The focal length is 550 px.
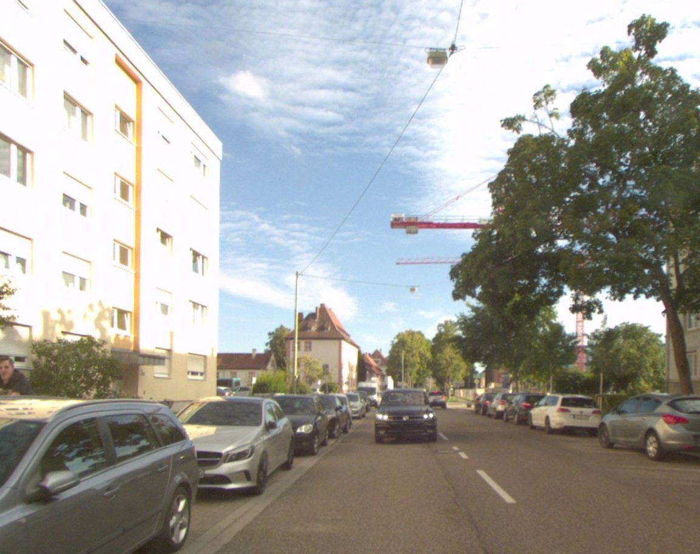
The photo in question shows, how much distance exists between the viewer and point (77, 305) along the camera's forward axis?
20916mm

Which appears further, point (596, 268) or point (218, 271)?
point (218, 271)

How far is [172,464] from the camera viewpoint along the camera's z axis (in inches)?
213

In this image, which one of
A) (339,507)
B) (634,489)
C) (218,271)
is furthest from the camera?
(218,271)

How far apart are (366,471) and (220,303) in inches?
958

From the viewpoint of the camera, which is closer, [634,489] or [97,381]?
[634,489]

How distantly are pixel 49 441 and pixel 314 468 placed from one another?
848 centimetres

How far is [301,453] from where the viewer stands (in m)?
12.6

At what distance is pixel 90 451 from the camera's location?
4123 mm

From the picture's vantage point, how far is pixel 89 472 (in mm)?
4037

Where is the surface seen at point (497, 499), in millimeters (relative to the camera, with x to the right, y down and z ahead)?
(2350, 3482, 8139)

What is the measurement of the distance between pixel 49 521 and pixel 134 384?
22656mm

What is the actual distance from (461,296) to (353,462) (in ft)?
41.9

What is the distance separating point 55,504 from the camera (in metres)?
3.34

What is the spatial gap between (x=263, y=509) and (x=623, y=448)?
9173 millimetres

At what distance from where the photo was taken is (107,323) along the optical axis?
73.9 ft

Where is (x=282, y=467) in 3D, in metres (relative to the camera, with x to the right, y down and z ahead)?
(-1.22, 3.44, 9.78)

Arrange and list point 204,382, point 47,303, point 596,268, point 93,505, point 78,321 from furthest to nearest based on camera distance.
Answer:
point 204,382 > point 78,321 > point 47,303 > point 596,268 > point 93,505

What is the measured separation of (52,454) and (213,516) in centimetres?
397

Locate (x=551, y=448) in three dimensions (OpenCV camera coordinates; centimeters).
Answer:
(598, 498, 1525)

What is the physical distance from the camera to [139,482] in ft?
15.0

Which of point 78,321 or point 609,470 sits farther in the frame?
point 78,321

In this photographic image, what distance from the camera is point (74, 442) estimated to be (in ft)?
13.5
